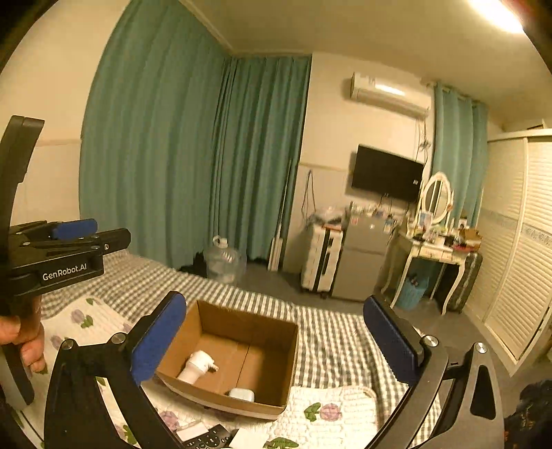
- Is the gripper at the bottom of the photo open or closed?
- The gripper is open, with its two jaws spread wide apart.
- From where this photo was taken, how far away is the flowered quilt at pixel (x=328, y=411) (cm)? Don't use digits.
- twenty-eight centimetres
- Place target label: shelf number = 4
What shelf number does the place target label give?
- The label gives shelf number 4.
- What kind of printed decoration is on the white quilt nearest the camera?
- The white quilt has a print of pinkish flowers with green leaves.
- Which of the open cardboard box at pixel (x=241, y=321) and the spot at pixel (x=198, y=367) is at the front, depth-wise?
- the spot at pixel (x=198, y=367)
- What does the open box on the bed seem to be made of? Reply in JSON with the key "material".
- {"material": "cardboard"}
